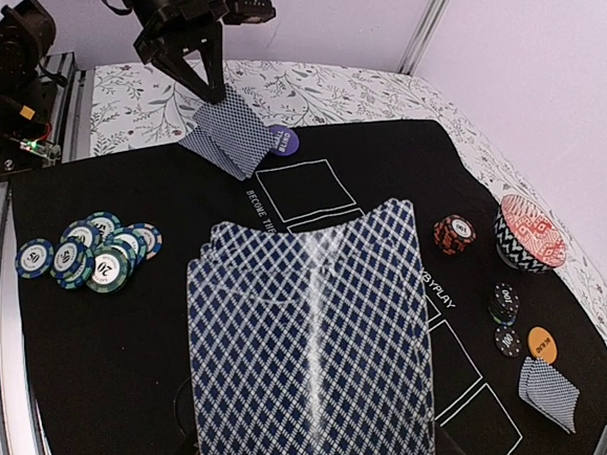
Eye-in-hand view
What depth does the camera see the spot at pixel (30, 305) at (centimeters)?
The spot at pixel (30, 305) sits about 22.0 centimeters away.

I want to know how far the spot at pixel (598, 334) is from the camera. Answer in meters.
It's 0.367 meters away.

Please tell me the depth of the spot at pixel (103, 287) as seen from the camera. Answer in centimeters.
24.6 centimeters, roughly.

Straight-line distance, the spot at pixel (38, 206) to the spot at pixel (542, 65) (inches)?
approx 30.6 inches

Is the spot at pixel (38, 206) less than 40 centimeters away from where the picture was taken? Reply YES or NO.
YES

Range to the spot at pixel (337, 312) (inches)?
It's about 3.1 inches away.

